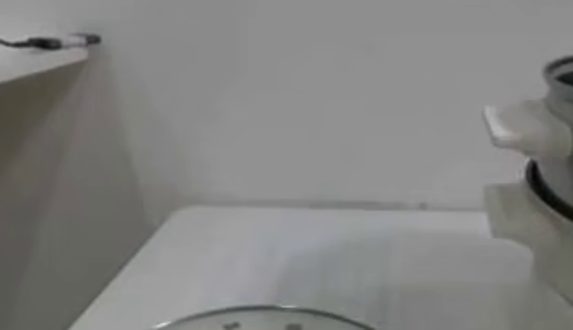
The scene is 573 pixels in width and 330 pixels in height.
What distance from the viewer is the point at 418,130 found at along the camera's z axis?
68.8 cm

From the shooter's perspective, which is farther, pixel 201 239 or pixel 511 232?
pixel 201 239

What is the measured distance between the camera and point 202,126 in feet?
2.384

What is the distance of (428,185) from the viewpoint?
0.706 m

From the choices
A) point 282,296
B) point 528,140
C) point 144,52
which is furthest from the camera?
point 144,52

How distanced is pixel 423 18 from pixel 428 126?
124mm

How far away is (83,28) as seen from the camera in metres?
0.714

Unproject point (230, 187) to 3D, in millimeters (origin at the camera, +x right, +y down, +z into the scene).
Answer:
(-72, 31, 745)

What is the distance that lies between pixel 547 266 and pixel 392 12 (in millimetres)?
383

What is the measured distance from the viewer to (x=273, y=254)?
0.611 meters

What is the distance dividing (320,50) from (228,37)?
109 millimetres

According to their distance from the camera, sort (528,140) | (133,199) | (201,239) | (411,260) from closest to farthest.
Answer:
1. (528,140)
2. (411,260)
3. (201,239)
4. (133,199)

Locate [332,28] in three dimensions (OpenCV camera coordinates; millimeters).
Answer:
(54, -154, 669)

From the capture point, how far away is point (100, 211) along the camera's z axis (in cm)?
77.9

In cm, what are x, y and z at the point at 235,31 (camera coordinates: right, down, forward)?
(-5.8, -15.3, 68.8)

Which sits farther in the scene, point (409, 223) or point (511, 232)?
point (409, 223)

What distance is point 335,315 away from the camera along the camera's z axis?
477 millimetres

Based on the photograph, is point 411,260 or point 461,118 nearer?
point 411,260

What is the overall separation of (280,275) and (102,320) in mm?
174

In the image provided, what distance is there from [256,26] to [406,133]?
217mm

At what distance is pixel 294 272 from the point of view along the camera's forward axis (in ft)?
1.888

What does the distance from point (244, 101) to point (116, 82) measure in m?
0.161

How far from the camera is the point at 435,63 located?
2.171ft
